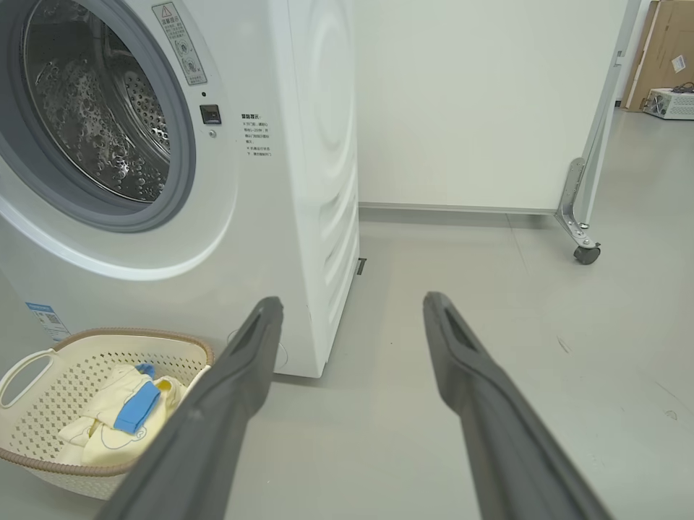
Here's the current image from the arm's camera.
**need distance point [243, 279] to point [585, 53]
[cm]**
I get 95.8 cm.

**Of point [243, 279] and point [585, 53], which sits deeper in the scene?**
Point [585, 53] is the farther one.

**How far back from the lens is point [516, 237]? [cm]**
It's roughly 107.4 cm from the lens.

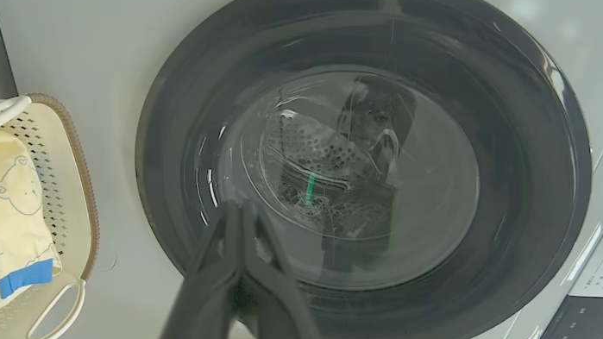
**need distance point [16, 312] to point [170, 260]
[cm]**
I get 19.8 cm.

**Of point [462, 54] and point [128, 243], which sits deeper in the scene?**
Point [128, 243] is the farther one.

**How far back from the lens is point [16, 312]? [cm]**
It's roughly 48.7 cm from the lens.

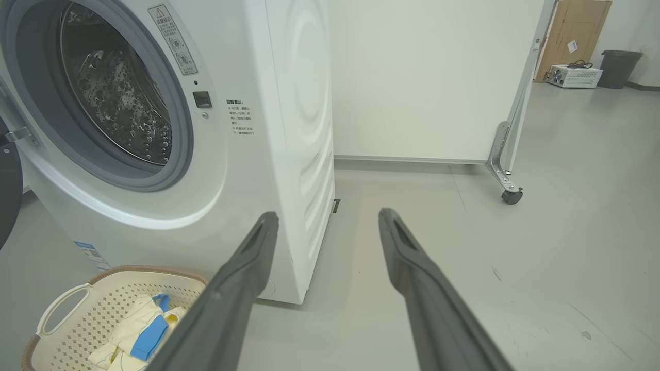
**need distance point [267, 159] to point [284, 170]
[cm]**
I get 4.4 cm.

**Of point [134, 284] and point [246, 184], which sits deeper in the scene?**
Point [134, 284] is the farther one.

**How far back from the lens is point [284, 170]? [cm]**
It's roughly 39.9 cm from the lens.

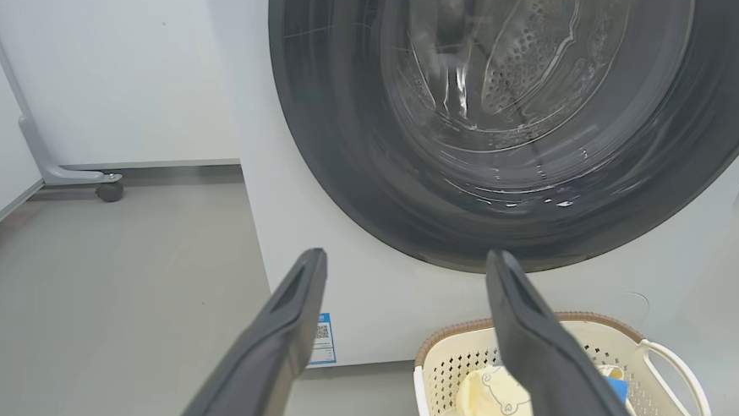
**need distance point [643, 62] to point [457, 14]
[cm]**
I get 20.0 cm.

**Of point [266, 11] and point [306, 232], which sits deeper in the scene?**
Point [306, 232] is the farther one.

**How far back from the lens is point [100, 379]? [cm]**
It's roughly 66.4 cm from the lens.

